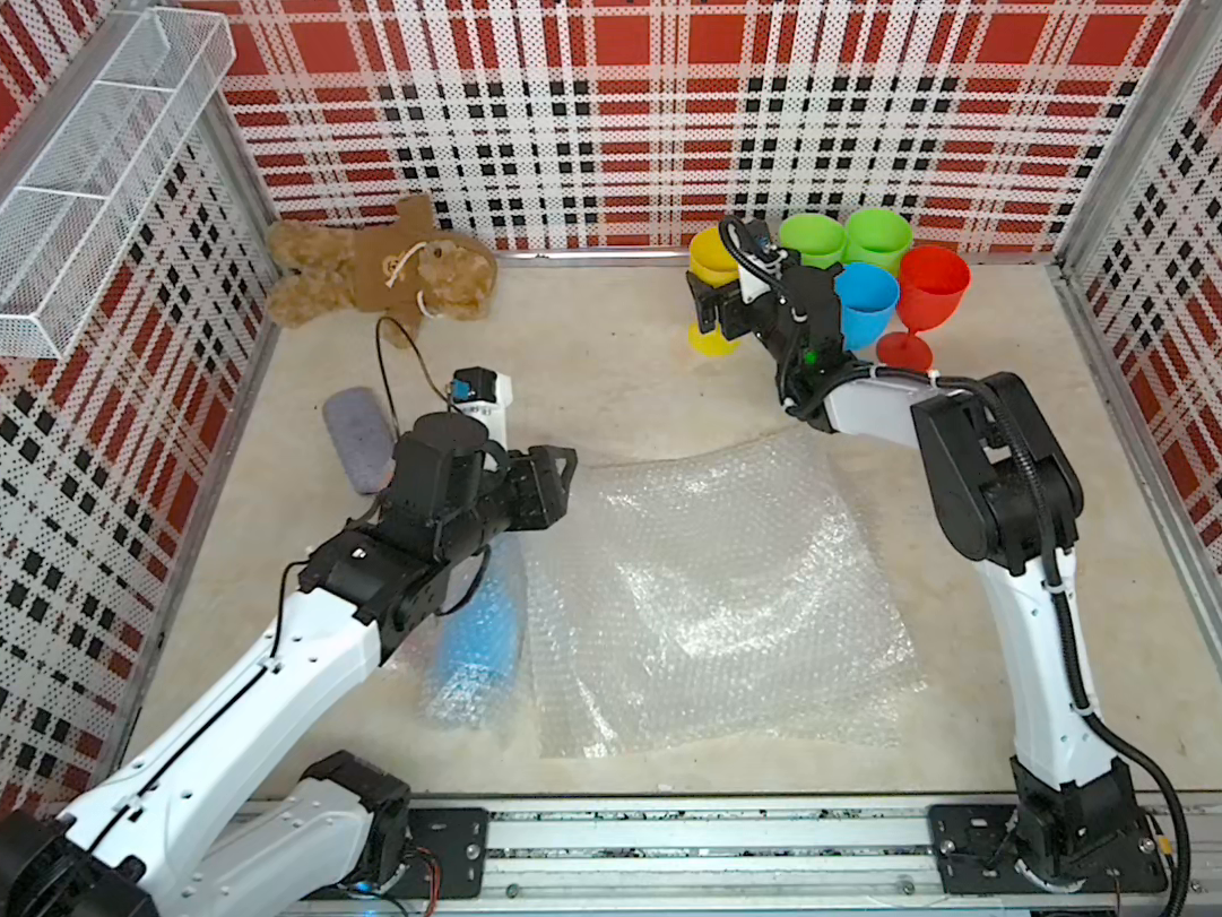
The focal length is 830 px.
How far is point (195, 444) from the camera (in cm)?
104.5
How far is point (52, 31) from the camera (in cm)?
79.6
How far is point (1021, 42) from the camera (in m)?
1.011
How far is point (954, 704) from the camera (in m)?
0.846
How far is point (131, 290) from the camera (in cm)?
91.9
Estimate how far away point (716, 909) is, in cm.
73.1
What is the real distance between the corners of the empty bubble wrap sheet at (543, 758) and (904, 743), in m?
0.356
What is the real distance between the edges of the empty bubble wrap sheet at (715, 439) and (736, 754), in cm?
34.4
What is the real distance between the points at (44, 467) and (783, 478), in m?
0.748
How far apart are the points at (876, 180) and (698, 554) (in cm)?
61.9
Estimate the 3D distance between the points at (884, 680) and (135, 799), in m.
0.639
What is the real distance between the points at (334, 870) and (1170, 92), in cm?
118.4
